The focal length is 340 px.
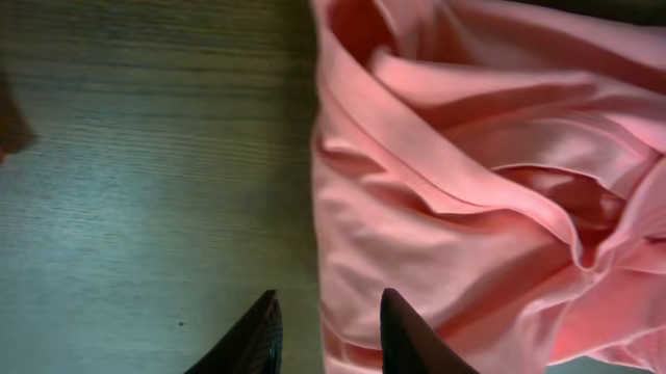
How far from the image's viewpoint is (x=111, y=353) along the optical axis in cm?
23.6

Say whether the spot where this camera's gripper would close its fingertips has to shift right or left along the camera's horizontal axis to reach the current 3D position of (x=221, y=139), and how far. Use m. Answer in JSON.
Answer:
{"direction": "left", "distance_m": 0.052}

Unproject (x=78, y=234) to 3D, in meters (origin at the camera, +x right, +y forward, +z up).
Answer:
(-0.140, 0.184, -0.026)

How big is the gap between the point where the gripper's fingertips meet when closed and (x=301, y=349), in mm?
164

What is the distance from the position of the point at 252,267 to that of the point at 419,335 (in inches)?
5.76

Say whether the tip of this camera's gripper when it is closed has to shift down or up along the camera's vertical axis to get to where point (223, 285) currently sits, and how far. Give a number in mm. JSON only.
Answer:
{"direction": "down", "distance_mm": 25}

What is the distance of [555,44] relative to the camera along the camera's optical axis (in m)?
0.134

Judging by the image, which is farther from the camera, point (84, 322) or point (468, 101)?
point (84, 322)

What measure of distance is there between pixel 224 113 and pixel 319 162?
48mm

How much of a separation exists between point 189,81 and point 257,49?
33mm

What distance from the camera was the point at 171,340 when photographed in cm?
22.9

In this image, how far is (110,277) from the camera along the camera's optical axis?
200 mm

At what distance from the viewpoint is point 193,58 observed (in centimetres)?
14.0

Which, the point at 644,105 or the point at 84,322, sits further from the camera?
the point at 84,322

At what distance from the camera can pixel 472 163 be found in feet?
0.468

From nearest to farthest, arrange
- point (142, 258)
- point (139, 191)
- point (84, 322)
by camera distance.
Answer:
1. point (139, 191)
2. point (142, 258)
3. point (84, 322)

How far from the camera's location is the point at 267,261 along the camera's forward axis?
0.640 feet

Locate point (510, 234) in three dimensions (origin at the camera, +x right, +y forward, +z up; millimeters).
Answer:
(86, 164, -23)

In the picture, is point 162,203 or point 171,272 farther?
point 171,272

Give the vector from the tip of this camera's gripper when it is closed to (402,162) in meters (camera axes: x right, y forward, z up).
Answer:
(0.031, 0.053, 0.045)

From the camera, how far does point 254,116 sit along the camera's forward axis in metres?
0.152

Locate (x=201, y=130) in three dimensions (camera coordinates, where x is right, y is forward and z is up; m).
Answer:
(-0.061, 0.155, 0.026)

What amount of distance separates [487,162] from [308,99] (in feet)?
0.274

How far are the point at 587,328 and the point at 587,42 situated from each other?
0.516 ft

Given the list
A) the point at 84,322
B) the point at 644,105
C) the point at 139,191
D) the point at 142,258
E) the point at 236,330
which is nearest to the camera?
the point at 236,330

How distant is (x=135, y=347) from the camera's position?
23.3 cm

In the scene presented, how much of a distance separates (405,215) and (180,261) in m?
0.130
